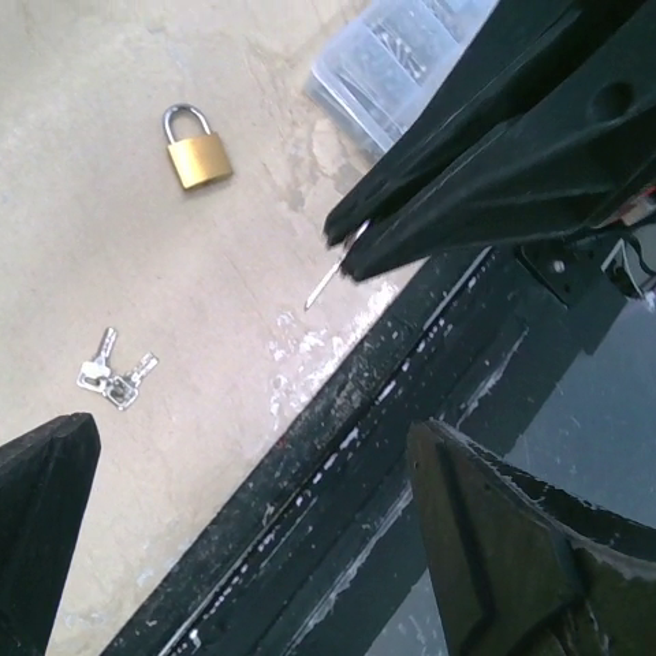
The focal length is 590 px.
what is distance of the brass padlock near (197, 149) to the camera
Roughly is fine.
40 cm
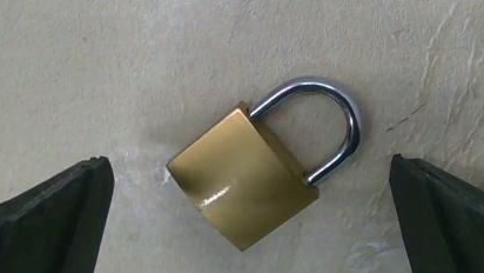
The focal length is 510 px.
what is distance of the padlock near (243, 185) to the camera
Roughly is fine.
15 cm
